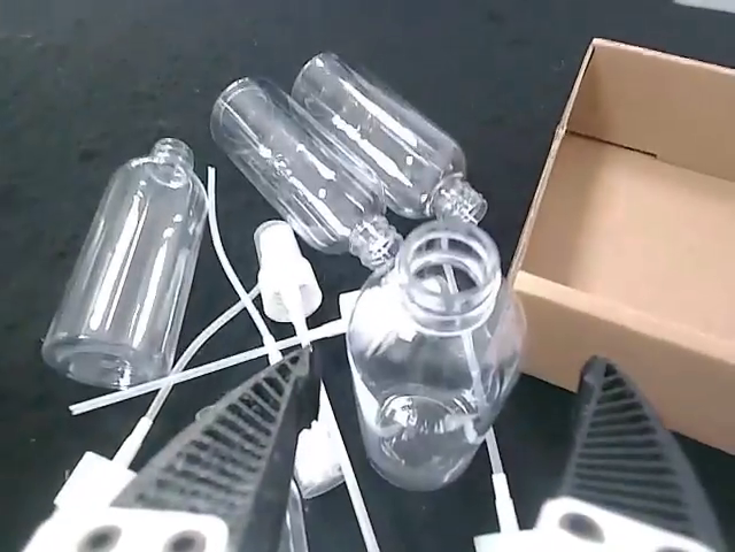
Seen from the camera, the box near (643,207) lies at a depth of 24 cm.
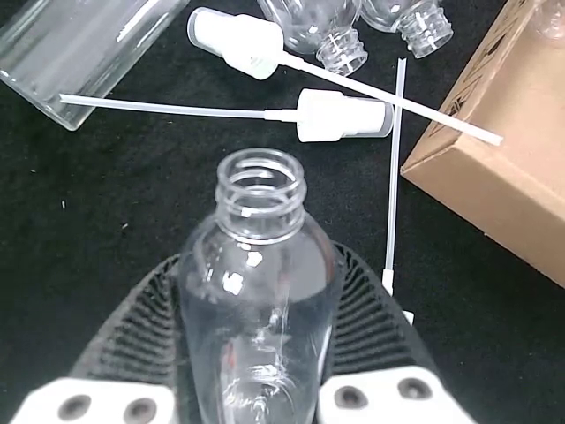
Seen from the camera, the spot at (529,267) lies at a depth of 20 cm.
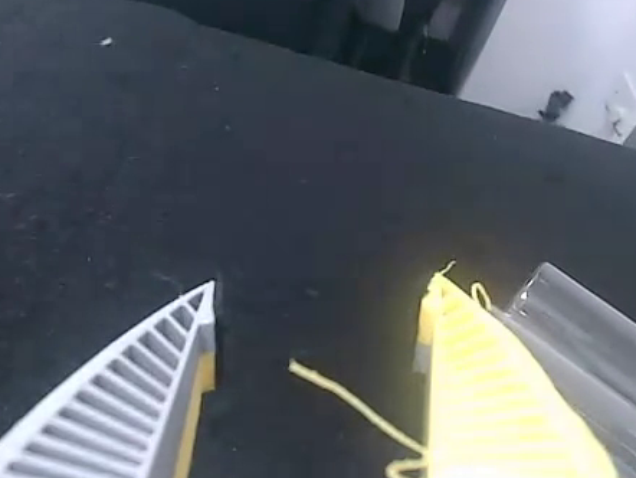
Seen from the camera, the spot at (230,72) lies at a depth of 39 cm.
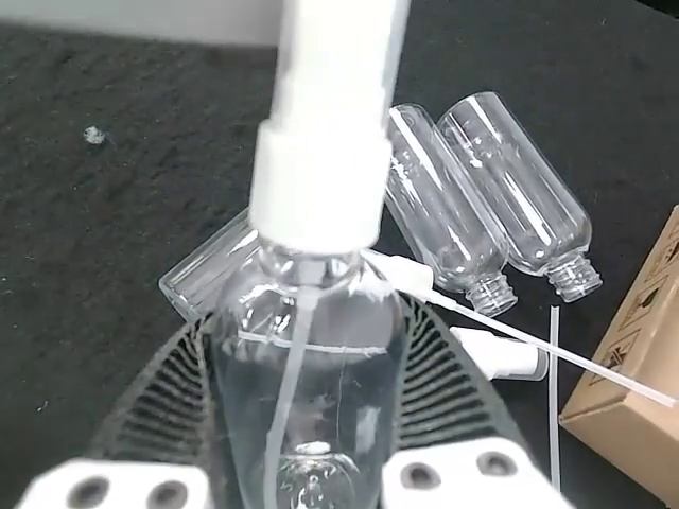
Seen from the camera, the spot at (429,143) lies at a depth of 24 cm.
